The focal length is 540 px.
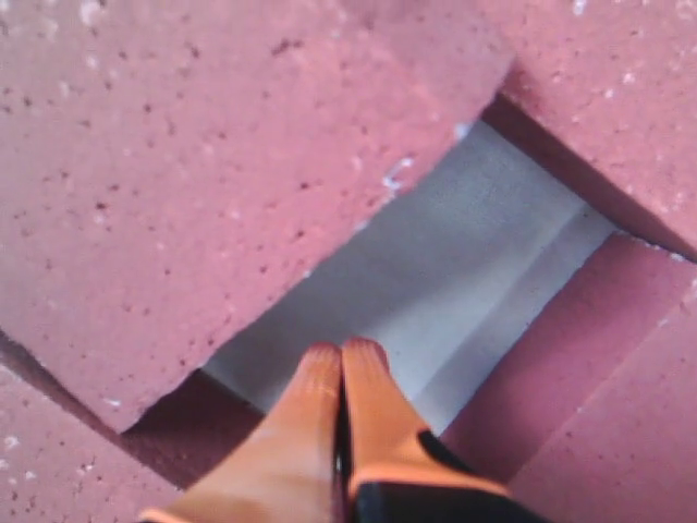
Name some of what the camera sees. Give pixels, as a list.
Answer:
- brick [196, 163]

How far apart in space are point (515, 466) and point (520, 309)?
5.3 centimetres

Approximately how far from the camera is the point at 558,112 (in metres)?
0.113

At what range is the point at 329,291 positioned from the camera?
0.174 meters

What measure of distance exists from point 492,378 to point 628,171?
0.081 meters

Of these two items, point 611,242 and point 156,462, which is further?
point 611,242

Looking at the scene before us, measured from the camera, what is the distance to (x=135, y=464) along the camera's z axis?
133 mm

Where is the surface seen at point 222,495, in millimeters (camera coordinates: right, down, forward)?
(-14, 30, 63)

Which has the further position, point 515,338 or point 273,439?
point 515,338

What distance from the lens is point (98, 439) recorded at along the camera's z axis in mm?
132

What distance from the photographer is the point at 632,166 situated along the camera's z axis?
0.115m

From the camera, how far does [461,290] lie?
0.170m

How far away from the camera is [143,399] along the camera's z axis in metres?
0.125

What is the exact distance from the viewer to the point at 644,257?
0.464ft

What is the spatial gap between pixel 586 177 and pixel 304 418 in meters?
0.090

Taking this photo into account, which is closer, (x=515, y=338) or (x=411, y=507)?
(x=411, y=507)

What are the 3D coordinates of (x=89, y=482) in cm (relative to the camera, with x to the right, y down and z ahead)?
(-6.4, 6.1, 13.5)
